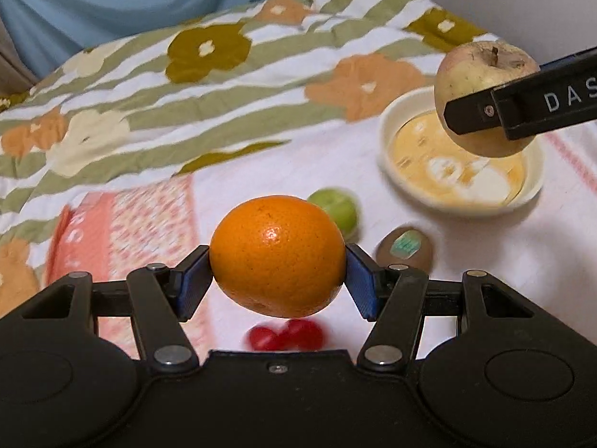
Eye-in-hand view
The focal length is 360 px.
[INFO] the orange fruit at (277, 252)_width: 53 millimeters
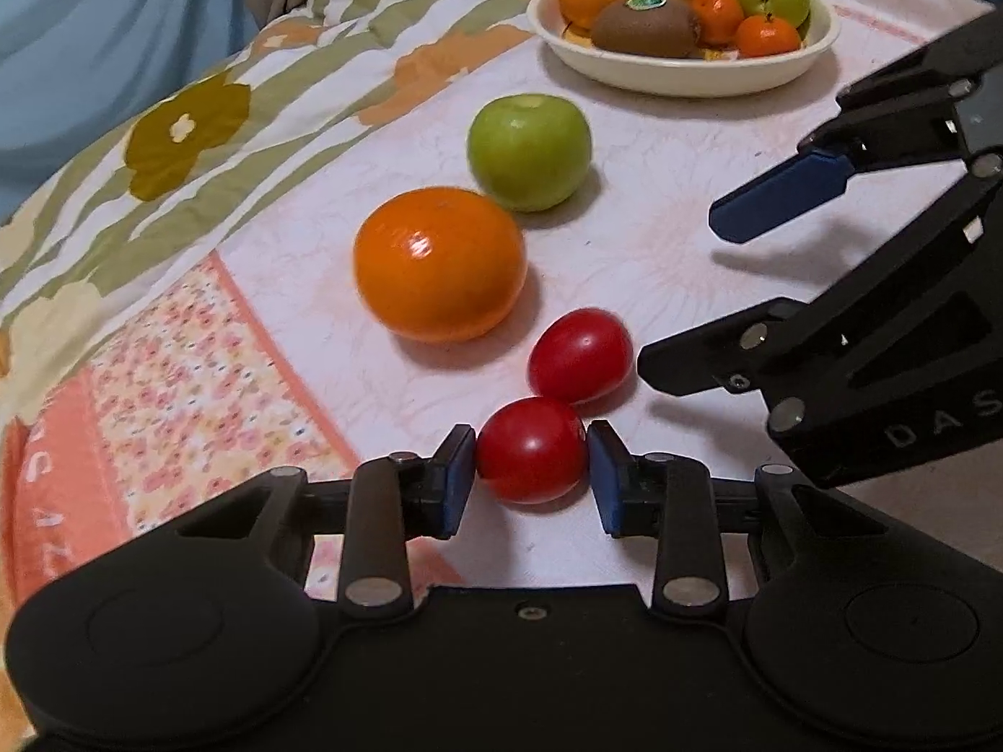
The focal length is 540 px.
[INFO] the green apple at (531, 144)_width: 51 millimeters
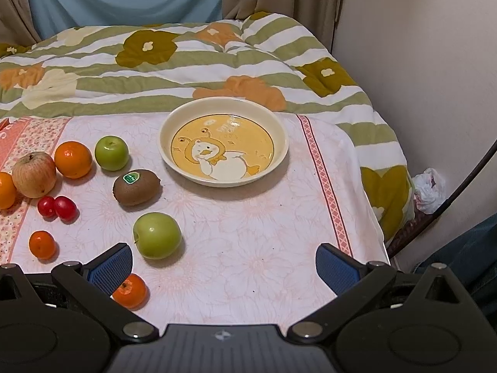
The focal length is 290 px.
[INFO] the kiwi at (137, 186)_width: 45 millimeters
